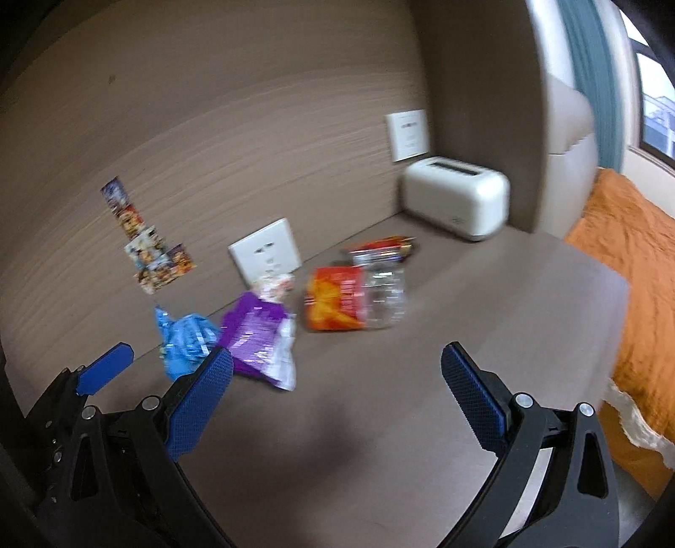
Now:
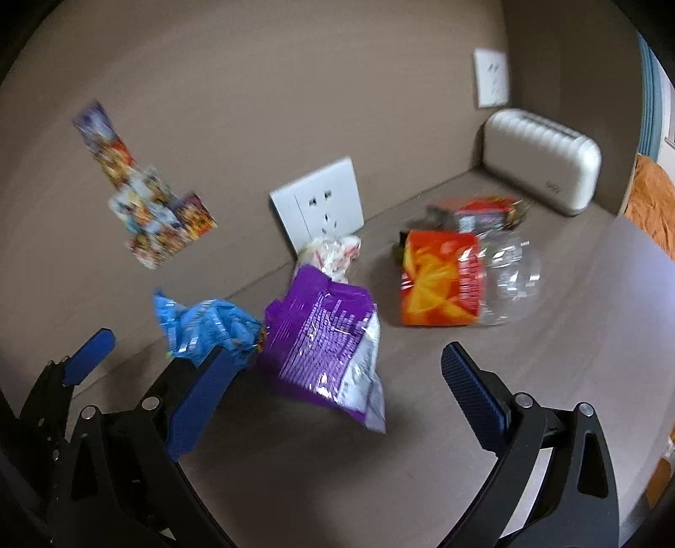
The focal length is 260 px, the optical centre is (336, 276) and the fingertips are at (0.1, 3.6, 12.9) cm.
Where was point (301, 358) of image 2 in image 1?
[242, 345]
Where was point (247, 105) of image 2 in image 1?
[214, 185]
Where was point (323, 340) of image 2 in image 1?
[255, 335]
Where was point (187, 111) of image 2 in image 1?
[176, 188]
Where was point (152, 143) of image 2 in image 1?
[153, 209]
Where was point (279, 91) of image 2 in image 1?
[235, 174]
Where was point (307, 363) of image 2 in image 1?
[244, 347]
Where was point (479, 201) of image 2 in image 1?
[377, 241]
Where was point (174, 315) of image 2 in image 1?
[167, 322]
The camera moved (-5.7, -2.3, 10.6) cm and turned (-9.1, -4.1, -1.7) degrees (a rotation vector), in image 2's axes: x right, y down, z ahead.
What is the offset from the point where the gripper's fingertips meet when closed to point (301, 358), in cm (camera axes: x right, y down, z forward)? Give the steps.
Same point in image 1: (242, 345)
Lens distortion: too large to triangulate
Depth by eye ≈ 14.3 cm
Right of the camera ≈ -2.0 cm
Down from the camera ≈ 4.7 cm
From the fingertips = (right, down, depth) − fingertips = (-2.0, 4.7, 14.3) − (0.1, 3.6, 12.9) = (-2.1, 1.1, 1.4) cm
Would closing now pinch that exact spot? maybe
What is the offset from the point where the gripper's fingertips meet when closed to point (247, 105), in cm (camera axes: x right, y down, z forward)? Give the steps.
Same point in image 1: (214, 185)
Lens distortion: too large to triangulate
Depth by eye ≈ 16.5 cm
Right of the camera ≈ -7.1 cm
Down from the camera ≈ -13.7 cm
From the fingertips = (right, down, depth) − fingertips = (-7.1, -13.7, 16.5) − (0.1, 3.6, 12.9) = (-7.2, -17.3, 3.6) cm
Would closing now pinch that exact spot? no
